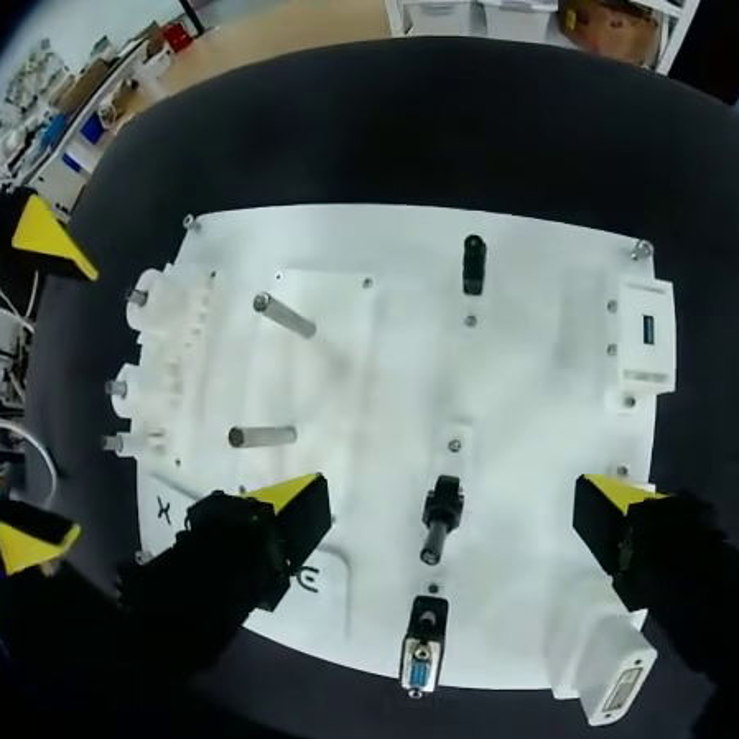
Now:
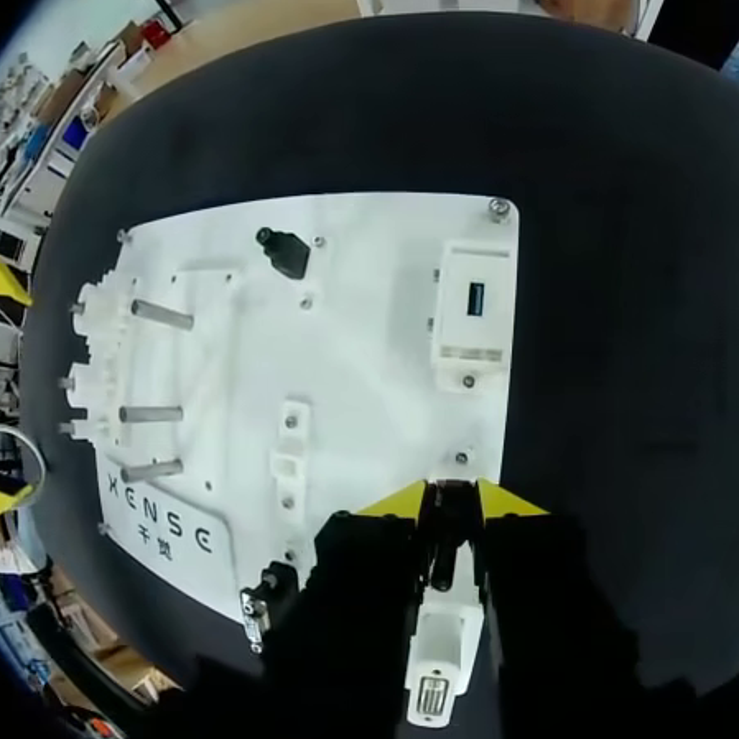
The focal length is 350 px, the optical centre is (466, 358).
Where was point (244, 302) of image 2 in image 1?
[385, 312]
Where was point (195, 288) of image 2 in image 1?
[313, 291]
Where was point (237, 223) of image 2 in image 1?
[363, 225]
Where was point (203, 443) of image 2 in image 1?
[321, 469]
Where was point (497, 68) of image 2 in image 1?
[604, 112]
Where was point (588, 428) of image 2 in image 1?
[706, 439]
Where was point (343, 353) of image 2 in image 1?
[512, 373]
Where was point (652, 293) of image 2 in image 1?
out of view
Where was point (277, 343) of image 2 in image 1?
[432, 360]
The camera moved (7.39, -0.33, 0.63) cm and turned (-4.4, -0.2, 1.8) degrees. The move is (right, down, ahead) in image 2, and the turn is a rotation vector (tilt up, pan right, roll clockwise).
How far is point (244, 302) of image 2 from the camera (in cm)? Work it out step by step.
Same point in image 1: (385, 312)
Lens distortion: too large to triangulate
Depth ≈ 14.9 cm
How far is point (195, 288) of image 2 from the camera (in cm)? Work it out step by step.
Same point in image 1: (313, 291)
Lens distortion: too large to triangulate
Depth ≈ 14.8 cm
